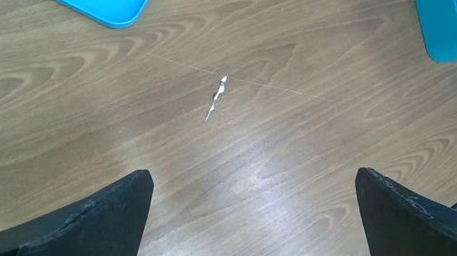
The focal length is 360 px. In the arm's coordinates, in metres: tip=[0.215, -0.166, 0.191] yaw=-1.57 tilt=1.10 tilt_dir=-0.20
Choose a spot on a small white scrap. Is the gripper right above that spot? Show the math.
Small white scrap: pixel (223, 79)
Spot straight below the gripper: (181, 189)
Error right in the image ≈ 0.038 m
Error up in the image ≈ 0.108 m
Image right, in the arm's axes = (cos(yaw), sin(yaw)) = (cos(-1.57), sin(-1.57)) = (0.001, -1.000)
Image up, in the arm's axes = (-sin(yaw), cos(yaw)) = (1.000, 0.001)
Move = error right × image right + error up × image up = 0.038 × (0.001, -1.000) + 0.108 × (1.000, 0.001) = (0.108, -0.038) m
Goal = tip + move = (0.215, -0.166) + (0.108, -0.038) = (0.323, -0.204) m
Length of the move = √(0.108² + (-0.038)²) = 0.114 m
Lined up (within 0.02 m)? 0.114 ≥ 0.02, so no
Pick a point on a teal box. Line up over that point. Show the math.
Teal box: pixel (449, 40)
Spot straight below the gripper: (181, 189)
Error right in the image ≈ 0.309 m
Error up in the image ≈ 0.178 m
Image right, in the arm's axes = (cos(yaw), sin(yaw)) = (cos(-1.57), sin(-1.57)) = (0.001, -1.000)
Image up, in the arm's axes = (-sin(yaw), cos(yaw)) = (1.000, 0.001)
Move = error right × image right + error up × image up = 0.309 × (0.001, -1.000) + 0.178 × (1.000, 0.001) = (0.178, -0.309) m
Goal = tip + move = (0.215, -0.166) + (0.178, -0.309) = (0.393, -0.475) m
Length of the move = √(0.178² + (-0.309)²) = 0.357 m
Lined up before moving (within 0.02 m)? 0.357 ≥ 0.02, so no
